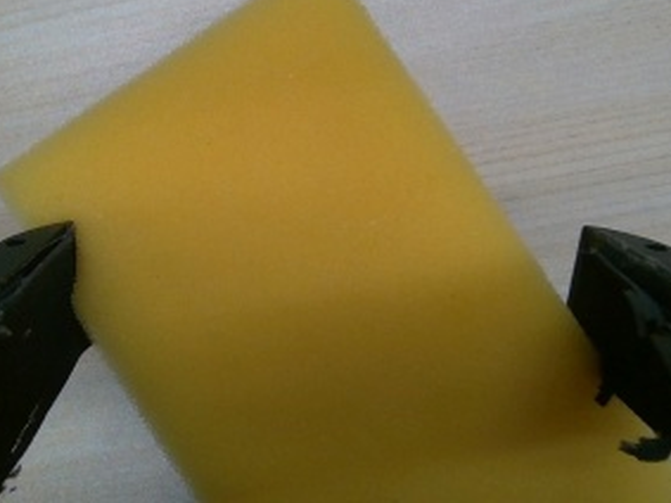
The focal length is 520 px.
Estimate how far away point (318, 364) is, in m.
0.094
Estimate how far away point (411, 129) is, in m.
0.094
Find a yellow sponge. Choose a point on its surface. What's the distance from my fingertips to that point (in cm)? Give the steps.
Where the fingertips would meet: pixel (323, 252), depth: about 11.4 cm
Yellow sponge: pixel (299, 255), depth: about 9.5 cm
Forward = object depth - fingertip depth = 9.5 - 11.4 = -1.9 cm
Right of the fingertips: about -0.6 cm
Down from the fingertips: about -0.1 cm
Total distance = sqrt(forward^2 + right^2 + down^2) = sqrt((-1.9)^2 + (-0.6)^2 + (-0.1)^2) = 2.0 cm
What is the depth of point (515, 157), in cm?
12.5
